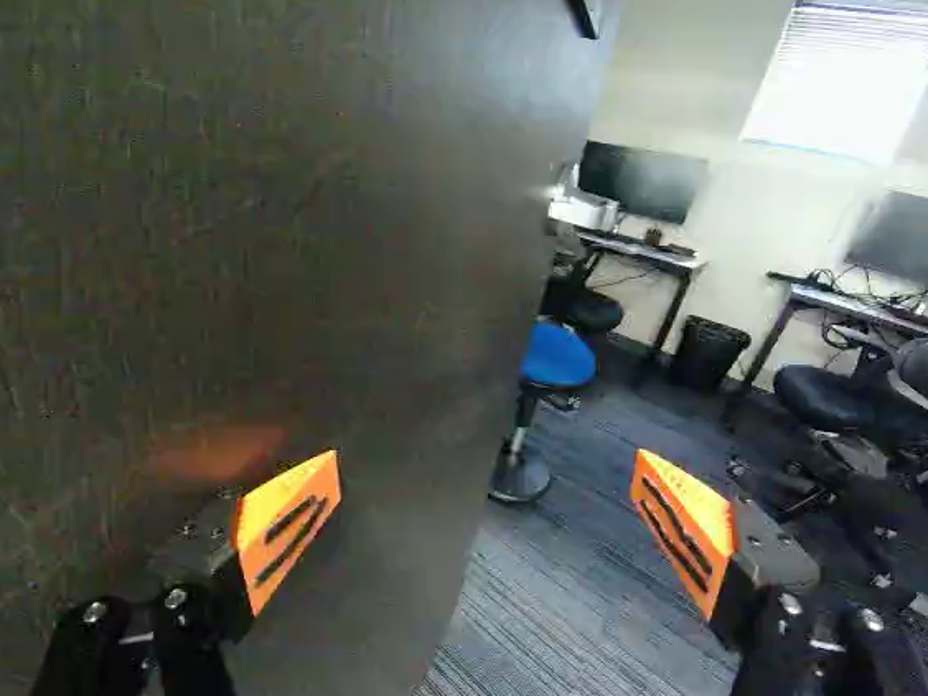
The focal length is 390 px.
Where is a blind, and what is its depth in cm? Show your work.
Position in the image: (849, 79)
Endpoints: (833, 153), (863, 1)
Apparent size = √((863 - 833)² + (153 - 1)²) = 155 px
Physical size ≈ 68.7 cm
Depth = focal length × physical size / apparent size = 390 × 68.7 / 155 = 172.9 cm
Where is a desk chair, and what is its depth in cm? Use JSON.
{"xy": [824, 401], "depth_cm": 129.7}
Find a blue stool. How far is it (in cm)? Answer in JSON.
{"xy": [559, 360], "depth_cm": 114.5}
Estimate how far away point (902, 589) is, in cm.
126.0
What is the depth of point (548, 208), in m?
0.393
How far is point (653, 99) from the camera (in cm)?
235.4
